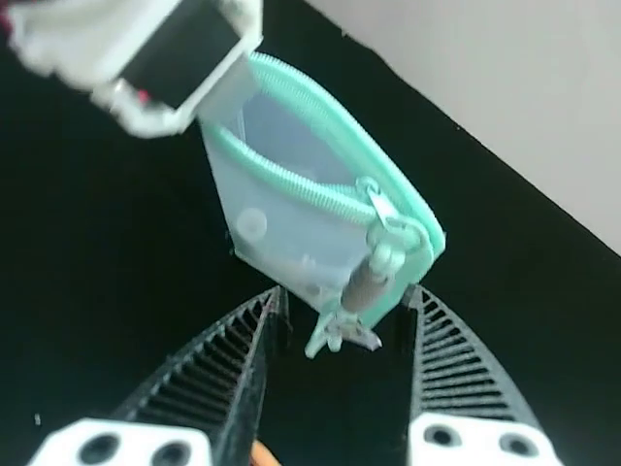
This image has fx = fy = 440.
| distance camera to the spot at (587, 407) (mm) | 371 |
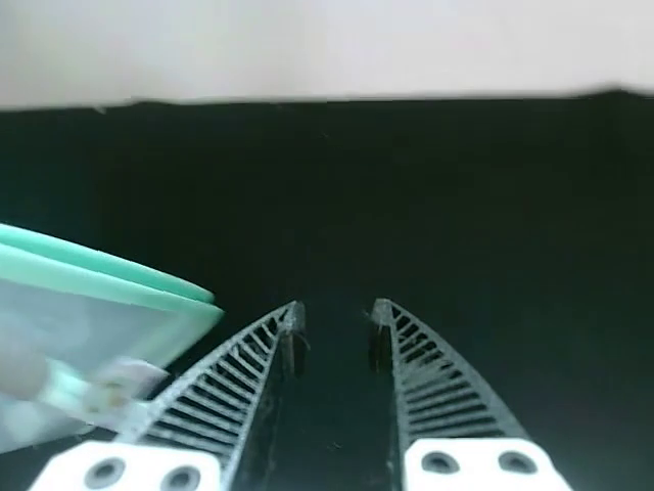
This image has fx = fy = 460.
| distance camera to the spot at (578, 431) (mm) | 253 |
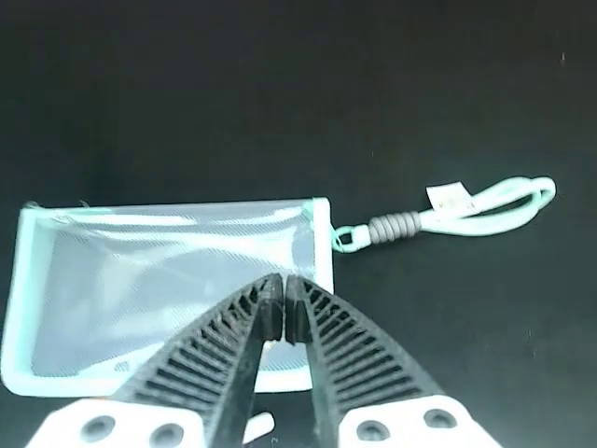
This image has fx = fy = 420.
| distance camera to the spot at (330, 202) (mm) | 318 |
